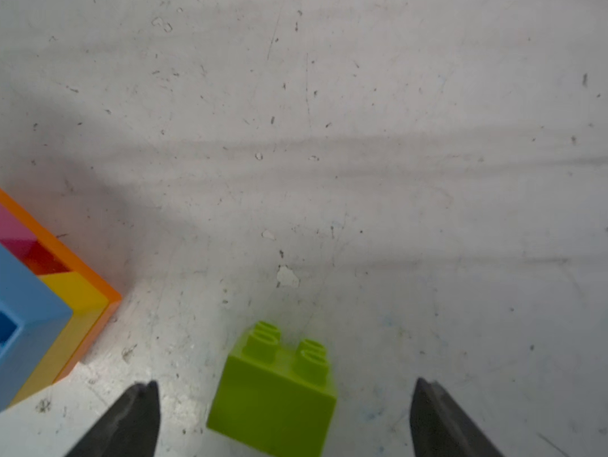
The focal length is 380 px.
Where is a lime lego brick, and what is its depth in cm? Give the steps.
Position in the image: (275, 398)
Edge pixels: (223, 371), (332, 414)
Size in the image = sqrt((332 - 223)^2 + (414 - 371)^2) = 117 px
Real size ≈ 3.1 cm
Distance from the camera = focal length * real size / size in the image = 380 * 3.1 / 117 = 10.1 cm
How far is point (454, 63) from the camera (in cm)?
14.3
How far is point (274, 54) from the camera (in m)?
0.147
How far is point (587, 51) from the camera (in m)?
0.141
